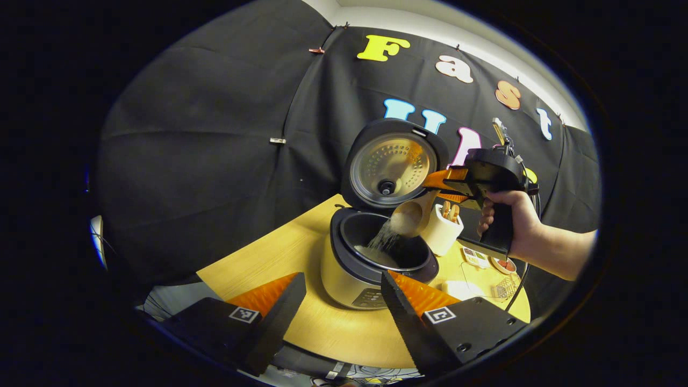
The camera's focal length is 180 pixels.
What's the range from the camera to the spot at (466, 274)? 18.5 inches
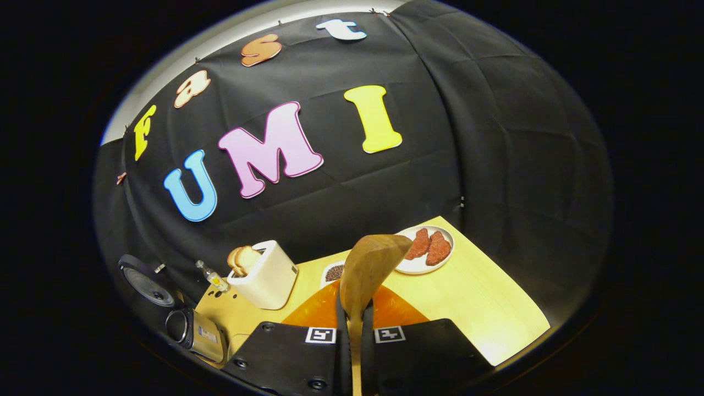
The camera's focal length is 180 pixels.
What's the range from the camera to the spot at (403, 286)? 14.8 inches
